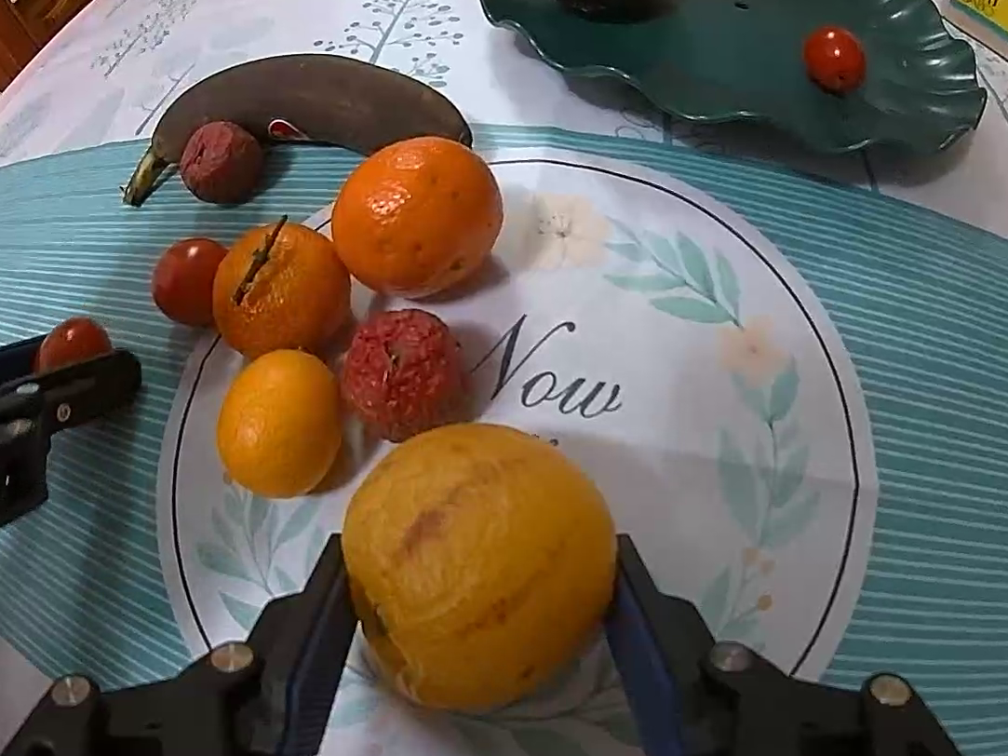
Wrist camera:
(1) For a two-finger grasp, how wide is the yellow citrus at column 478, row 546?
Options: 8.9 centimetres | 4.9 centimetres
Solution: 4.9 centimetres
